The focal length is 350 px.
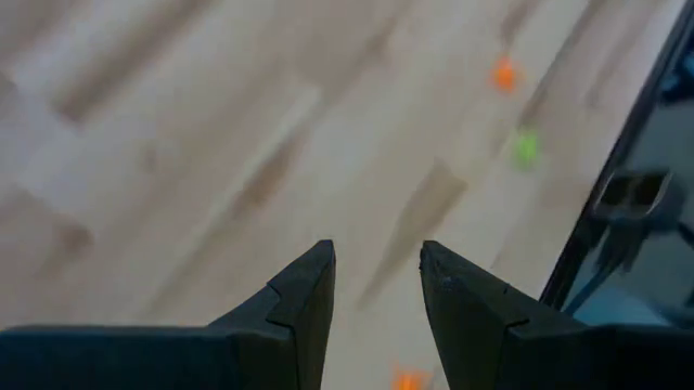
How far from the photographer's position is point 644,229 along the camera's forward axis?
0.839 ft

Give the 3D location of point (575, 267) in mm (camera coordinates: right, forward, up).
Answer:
(187, 288, -57)

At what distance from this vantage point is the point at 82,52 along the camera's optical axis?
197 millimetres

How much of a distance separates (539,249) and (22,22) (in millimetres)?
371

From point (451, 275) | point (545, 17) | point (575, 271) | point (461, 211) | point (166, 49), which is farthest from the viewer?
point (545, 17)

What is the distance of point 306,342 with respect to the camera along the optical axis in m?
0.064

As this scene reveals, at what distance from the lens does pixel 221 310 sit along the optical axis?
0.675 ft

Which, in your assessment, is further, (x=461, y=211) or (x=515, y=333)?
(x=461, y=211)

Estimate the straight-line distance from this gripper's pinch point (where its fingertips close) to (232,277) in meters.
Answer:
0.131

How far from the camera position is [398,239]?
24.5 cm

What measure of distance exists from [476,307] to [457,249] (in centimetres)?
19.8

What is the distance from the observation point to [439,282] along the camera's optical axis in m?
0.088

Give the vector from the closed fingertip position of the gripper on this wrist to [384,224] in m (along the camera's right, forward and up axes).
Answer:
(0.014, 0.134, 0.000)

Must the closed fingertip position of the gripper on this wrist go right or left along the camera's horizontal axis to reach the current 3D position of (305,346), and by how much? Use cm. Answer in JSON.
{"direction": "left", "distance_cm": 1.8}

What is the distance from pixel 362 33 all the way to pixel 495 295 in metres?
0.231

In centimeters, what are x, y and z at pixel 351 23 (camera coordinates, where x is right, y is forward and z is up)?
(0.2, 25.2, 12.6)

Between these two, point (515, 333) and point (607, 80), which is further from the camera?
point (607, 80)

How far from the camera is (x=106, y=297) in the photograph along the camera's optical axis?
0.618 feet

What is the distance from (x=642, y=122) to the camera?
0.335m

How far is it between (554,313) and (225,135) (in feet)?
0.656

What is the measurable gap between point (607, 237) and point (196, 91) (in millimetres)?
325

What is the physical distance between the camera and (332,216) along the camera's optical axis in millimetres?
232

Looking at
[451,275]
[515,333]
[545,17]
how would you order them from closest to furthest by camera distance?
[515,333]
[451,275]
[545,17]

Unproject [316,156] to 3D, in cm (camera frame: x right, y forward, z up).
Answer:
(-2.2, 23.3, 2.7)

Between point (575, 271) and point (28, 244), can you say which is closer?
point (28, 244)

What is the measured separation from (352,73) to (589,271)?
0.818ft

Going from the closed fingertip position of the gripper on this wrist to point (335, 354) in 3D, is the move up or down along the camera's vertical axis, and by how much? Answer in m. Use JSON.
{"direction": "down", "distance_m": 0.081}
